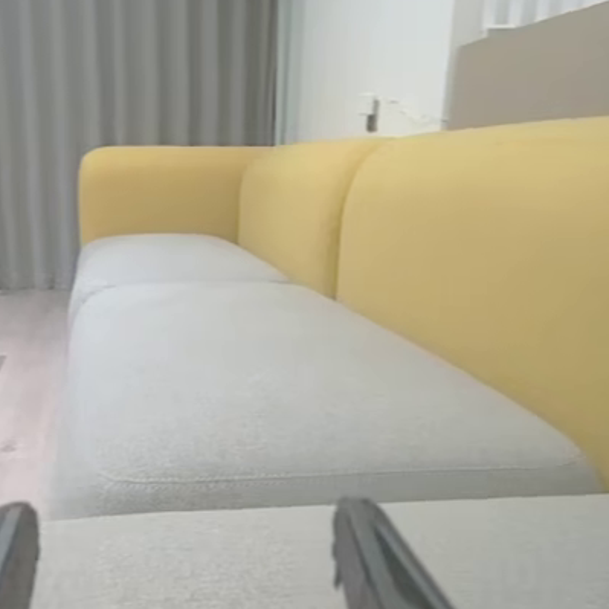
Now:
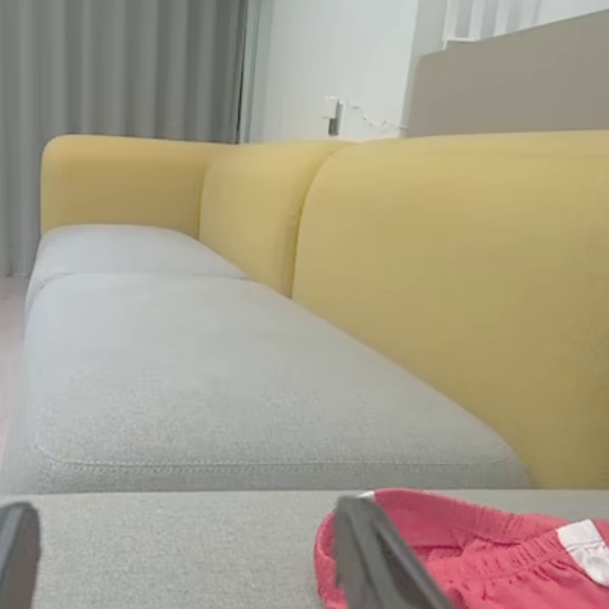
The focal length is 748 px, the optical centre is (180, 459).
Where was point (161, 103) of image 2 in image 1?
[194, 109]
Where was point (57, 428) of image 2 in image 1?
[107, 445]
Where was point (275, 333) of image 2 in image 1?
[323, 338]
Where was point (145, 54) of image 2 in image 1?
[177, 61]
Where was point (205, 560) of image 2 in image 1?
[268, 584]
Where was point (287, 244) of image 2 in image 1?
[330, 246]
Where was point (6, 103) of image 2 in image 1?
[42, 118]
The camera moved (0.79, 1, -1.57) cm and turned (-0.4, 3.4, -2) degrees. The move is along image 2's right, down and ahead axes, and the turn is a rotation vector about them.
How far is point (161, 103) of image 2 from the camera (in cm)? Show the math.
In image 1: (194, 109)
Lens distortion: small
Corrected for the turn = (194, 109) rotated by (0.4, -3.4, 2) degrees = (162, 102)
Shift in x = 162 − 161 = 1 px, too small to triangulate
Depth by eye ≈ 359.2 cm
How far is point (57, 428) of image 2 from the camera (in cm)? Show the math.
In image 1: (107, 445)
Lens distortion: small
Corrected for the turn = (107, 445) rotated by (0.4, -3.4, 2) degrees = (62, 436)
Shift in y = 436 − 428 = 8 px, too small to triangulate
Depth by eye ≈ 77.2 cm
